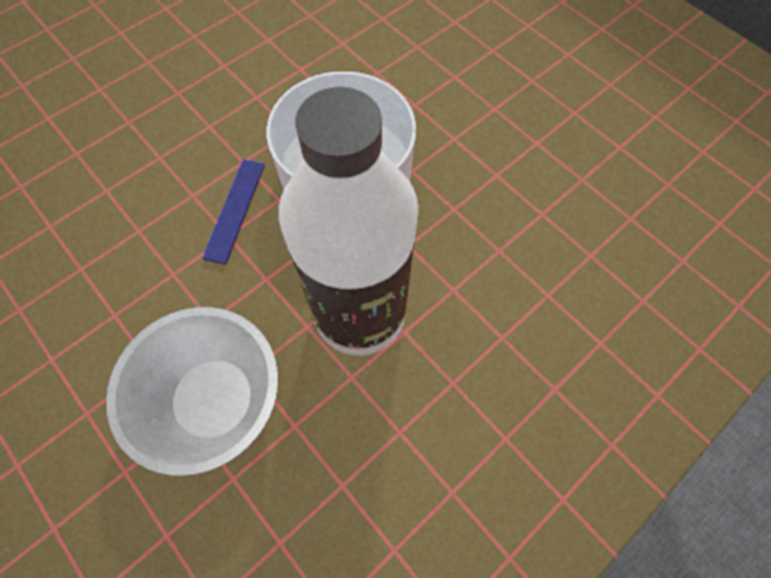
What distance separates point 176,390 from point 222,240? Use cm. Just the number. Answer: 11
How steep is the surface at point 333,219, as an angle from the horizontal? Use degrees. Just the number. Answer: 64
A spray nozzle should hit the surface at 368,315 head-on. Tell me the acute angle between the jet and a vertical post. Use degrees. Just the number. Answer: 90
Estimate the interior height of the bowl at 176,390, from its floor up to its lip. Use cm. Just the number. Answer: 4
